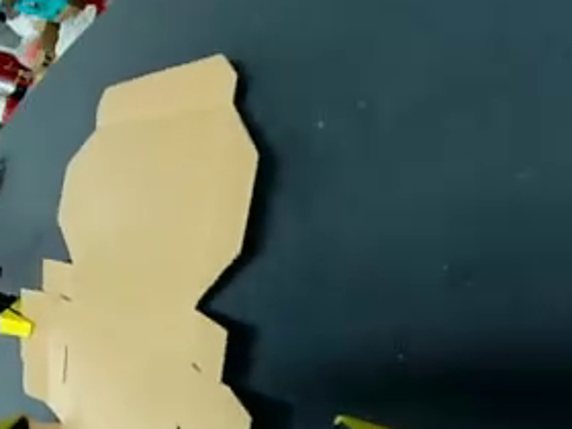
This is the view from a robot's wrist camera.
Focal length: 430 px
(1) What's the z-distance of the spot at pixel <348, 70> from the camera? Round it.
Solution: 25cm.
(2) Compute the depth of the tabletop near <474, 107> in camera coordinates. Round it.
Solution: 20cm.
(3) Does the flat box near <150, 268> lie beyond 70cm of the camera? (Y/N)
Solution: N.
